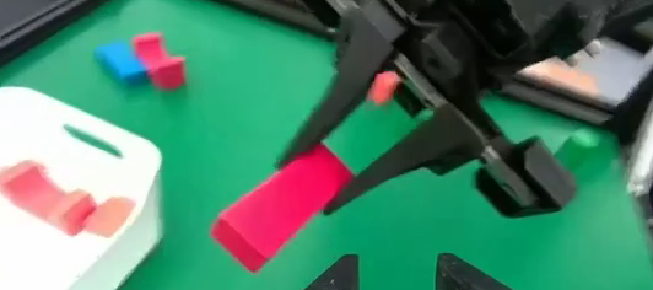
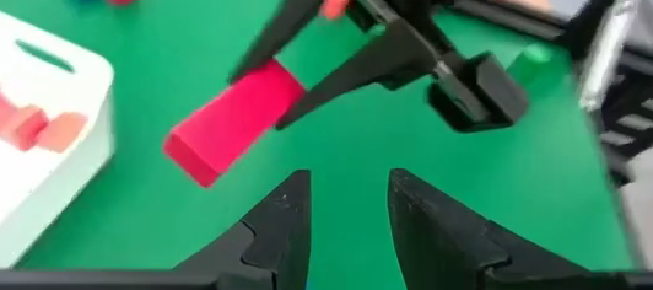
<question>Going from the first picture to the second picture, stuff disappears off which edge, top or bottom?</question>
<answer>top</answer>
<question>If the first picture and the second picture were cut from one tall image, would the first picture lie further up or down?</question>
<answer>up</answer>
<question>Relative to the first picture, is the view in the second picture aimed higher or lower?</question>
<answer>lower</answer>
